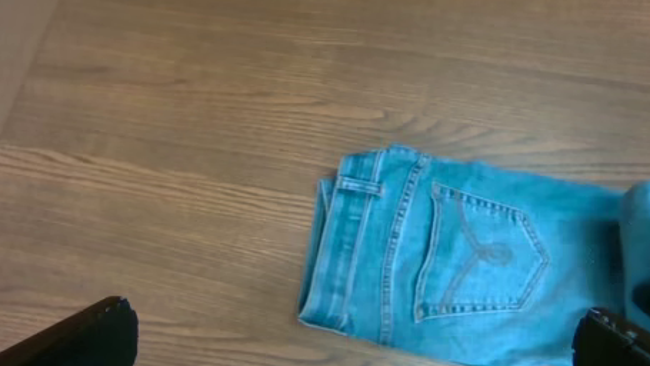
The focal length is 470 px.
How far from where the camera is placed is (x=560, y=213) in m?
0.511

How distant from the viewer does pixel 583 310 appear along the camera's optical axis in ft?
1.557

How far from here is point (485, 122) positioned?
21.76 inches

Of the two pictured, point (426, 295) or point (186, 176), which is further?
point (186, 176)

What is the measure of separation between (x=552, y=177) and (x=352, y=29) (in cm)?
31.3

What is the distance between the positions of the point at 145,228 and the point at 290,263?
177 mm

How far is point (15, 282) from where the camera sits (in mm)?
557

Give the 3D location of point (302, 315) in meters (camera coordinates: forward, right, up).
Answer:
(0.511, -0.023, -0.142)

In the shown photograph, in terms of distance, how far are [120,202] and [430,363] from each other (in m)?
0.399

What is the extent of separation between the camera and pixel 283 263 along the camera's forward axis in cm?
53.3

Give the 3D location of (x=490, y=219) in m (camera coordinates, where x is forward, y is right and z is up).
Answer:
(0.514, 0.187, -0.041)

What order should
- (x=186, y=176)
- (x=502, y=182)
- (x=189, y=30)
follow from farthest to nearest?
1. (x=189, y=30)
2. (x=186, y=176)
3. (x=502, y=182)

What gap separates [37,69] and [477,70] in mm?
573

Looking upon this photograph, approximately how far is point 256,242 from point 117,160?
203 mm

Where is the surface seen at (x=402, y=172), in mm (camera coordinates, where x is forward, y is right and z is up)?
(534, 90, 13)

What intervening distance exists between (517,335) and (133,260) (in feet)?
1.407

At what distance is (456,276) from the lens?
494 mm

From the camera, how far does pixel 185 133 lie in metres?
0.585

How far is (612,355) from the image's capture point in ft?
0.264

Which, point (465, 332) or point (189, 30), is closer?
point (465, 332)

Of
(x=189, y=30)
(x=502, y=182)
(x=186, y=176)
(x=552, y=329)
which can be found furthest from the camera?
(x=189, y=30)

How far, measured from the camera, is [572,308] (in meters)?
0.475

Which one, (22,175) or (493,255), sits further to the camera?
(22,175)
